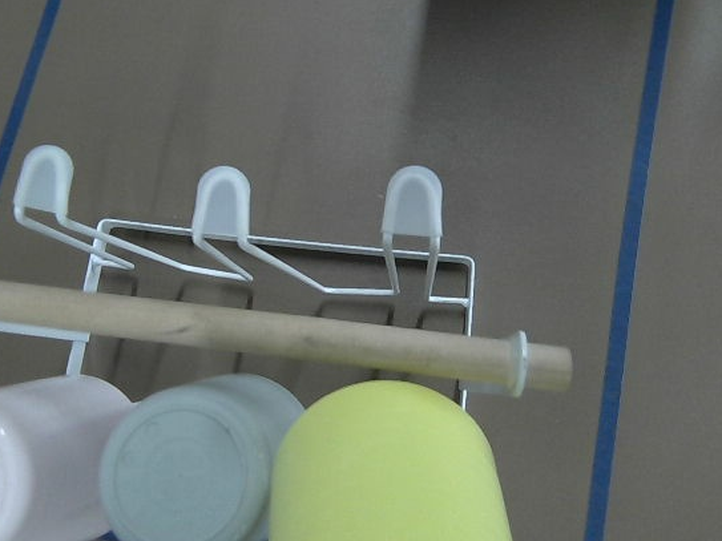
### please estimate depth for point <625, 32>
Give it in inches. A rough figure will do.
15 in.

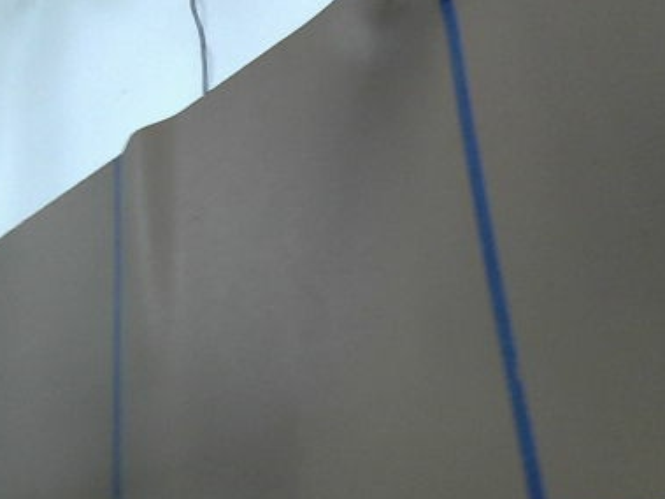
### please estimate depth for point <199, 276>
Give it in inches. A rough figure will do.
27 in.

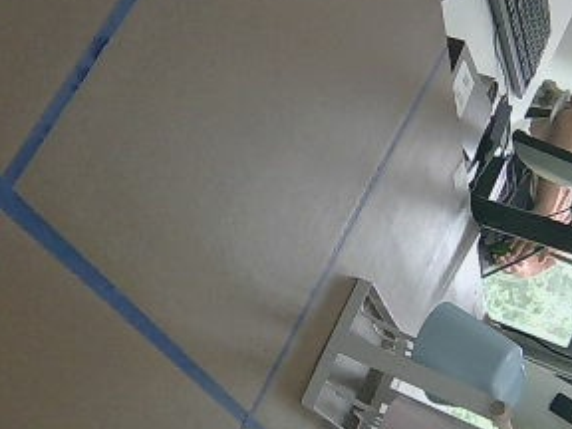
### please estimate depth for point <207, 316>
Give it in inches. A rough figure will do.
25 in.

